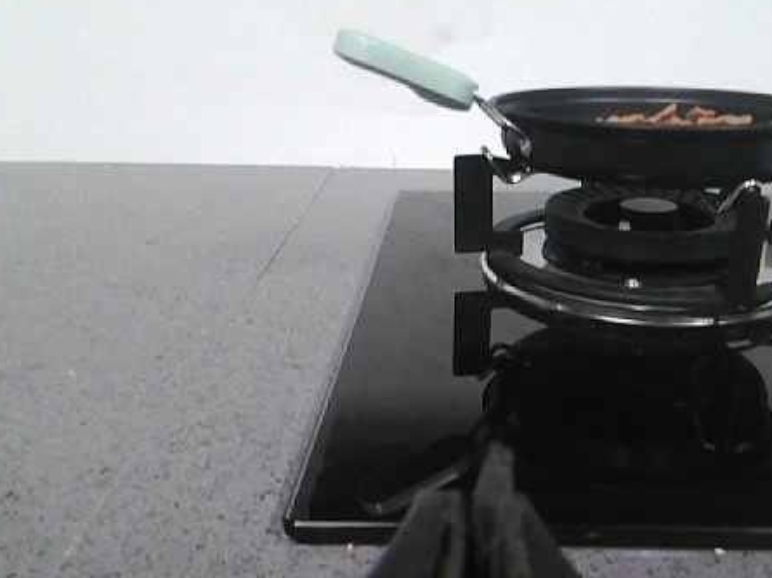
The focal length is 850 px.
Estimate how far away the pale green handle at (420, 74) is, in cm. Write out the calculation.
Physical span ~ 6.4 cm
Endpoints: (335, 38), (474, 98)
Span in the image = sqrt((474 - 335)**2 + (98 - 38)**2) = 151 px
Depth = focal length * physical span / span in the image = 850 * 6.4 / 151 = 36.0 cm
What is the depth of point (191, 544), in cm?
24.7
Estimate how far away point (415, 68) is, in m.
0.366
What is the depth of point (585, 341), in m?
0.375
